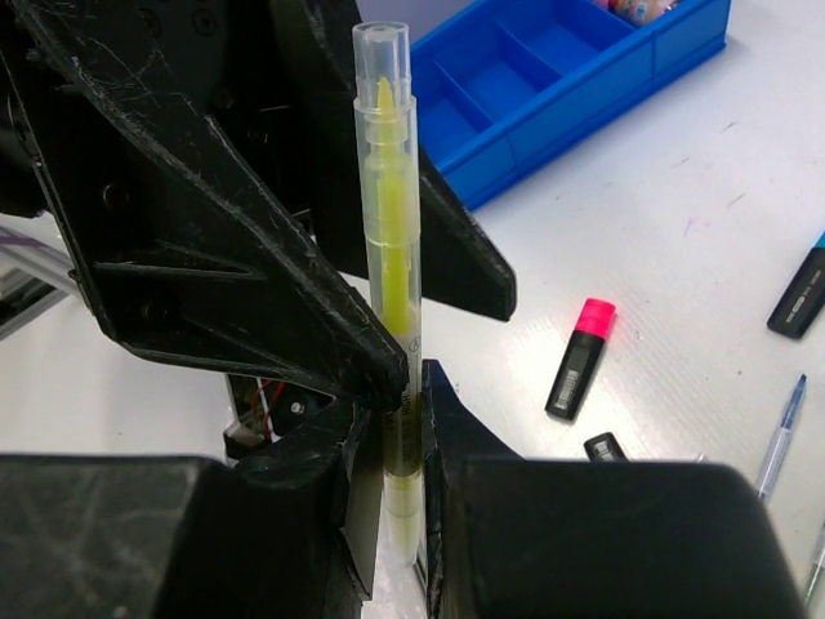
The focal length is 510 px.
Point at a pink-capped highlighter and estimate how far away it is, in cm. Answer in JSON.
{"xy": [591, 332], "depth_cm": 41.7}
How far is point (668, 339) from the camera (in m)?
0.41
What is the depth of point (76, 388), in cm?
64.1
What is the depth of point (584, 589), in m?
0.03
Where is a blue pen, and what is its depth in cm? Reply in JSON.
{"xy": [777, 450], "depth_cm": 33.9}
